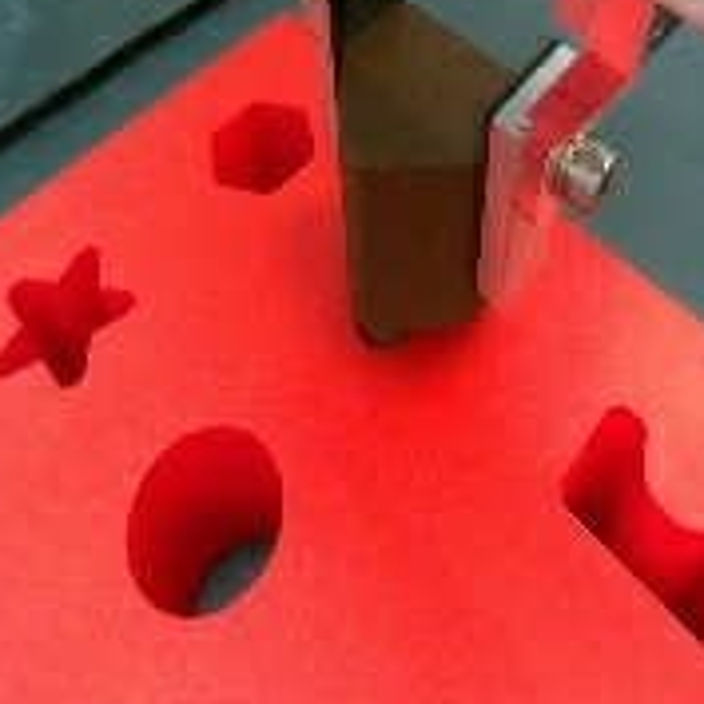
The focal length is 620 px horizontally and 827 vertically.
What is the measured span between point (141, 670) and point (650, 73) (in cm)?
27.7

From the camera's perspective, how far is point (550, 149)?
4.00 inches

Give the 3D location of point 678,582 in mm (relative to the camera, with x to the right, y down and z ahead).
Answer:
(79, 42, 145)

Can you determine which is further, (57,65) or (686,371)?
(57,65)

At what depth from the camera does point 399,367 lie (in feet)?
0.513

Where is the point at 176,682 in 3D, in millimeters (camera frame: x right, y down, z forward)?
(-35, 49, 128)

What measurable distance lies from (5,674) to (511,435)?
0.373ft

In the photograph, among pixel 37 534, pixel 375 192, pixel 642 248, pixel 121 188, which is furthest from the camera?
pixel 642 248

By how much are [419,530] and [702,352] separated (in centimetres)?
8.0

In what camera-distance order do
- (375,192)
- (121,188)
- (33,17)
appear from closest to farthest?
1. (375,192)
2. (121,188)
3. (33,17)

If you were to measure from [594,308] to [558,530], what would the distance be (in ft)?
0.162

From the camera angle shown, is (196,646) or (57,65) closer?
(196,646)

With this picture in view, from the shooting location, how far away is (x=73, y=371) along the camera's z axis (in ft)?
0.656

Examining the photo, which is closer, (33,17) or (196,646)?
(196,646)

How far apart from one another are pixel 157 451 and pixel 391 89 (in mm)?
84

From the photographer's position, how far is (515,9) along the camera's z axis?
309 mm

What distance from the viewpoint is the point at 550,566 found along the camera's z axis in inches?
5.11

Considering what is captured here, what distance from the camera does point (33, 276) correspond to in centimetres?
18.3

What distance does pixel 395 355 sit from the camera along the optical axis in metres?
0.158

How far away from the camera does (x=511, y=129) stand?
10.3 cm

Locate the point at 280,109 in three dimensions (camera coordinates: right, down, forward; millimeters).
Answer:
(-24, -62, 211)

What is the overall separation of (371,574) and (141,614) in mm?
49

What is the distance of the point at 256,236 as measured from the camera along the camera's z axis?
18.2cm
